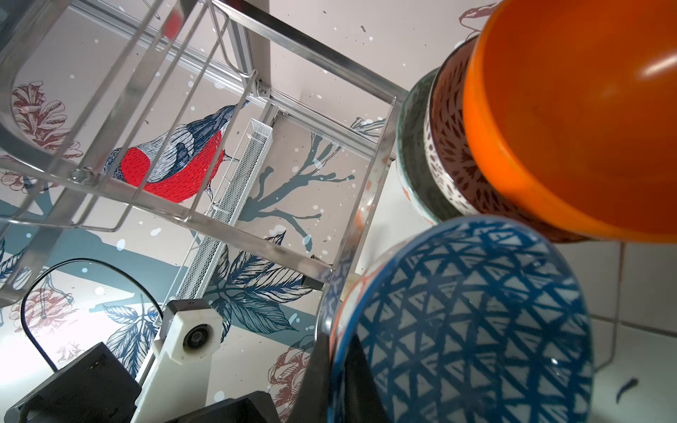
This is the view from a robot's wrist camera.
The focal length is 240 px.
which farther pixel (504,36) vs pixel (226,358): Pixel (226,358).
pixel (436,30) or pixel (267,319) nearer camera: Pixel (436,30).
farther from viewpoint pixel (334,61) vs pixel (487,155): Pixel (334,61).
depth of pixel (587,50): 4.5 inches.
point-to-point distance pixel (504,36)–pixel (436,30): 11.6 inches.
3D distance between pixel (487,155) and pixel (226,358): 27.4 inches.
